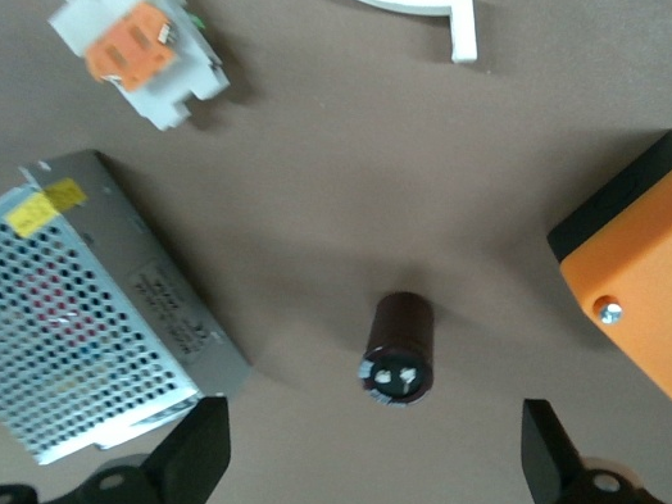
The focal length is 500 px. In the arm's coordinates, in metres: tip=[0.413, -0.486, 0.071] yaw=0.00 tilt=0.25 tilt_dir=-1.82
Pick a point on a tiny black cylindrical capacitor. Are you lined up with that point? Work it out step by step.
Tiny black cylindrical capacitor: at (400, 348)
Going straight down, the gripper lands at: (384, 373)
Offset right in the image ≈ 0.007 m
Offset up in the image ≈ 0.011 m
Image right, in the arm's axes = (cos(yaw), sin(yaw)) = (cos(0.00), sin(0.00)) = (1.000, 0.000)
Image up, in the arm's axes = (-sin(yaw), cos(yaw)) = (0.000, 1.000)
Move = offset right × image right + offset up × image up = 0.007 × (1.000, 0.000) + 0.011 × (0.000, 1.000) = (0.007, 0.011) m
Goal = tip + move = (0.413, -0.486) + (0.007, 0.011) = (0.420, -0.475) m
Distance to move = √(0.007² + 0.011²) = 0.013 m
Lined up (within 0.02 m)? 0.013 < 0.02, so yes
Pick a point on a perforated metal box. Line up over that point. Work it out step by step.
Perforated metal box: at (82, 298)
Going straight down, the gripper lands at: (384, 373)
Offset right in the image ≈ -0.124 m
Offset up in the image ≈ 0.027 m
Image right, in the arm's axes = (cos(yaw), sin(yaw)) = (cos(0.00), sin(0.00)) = (1.000, 0.000)
Image up, in the arm's axes = (-sin(yaw), cos(yaw)) = (0.000, 1.000)
Move = offset right × image right + offset up × image up = -0.124 × (1.000, 0.000) + 0.027 × (0.000, 1.000) = (-0.124, 0.027) m
Goal = tip + move = (0.413, -0.486) + (-0.124, 0.027) = (0.289, -0.459) m
Distance to move = √((-0.124)² + 0.027²) = 0.127 m
Lined up to begin with (within 0.02 m)? 0.127 ≥ 0.02, so no
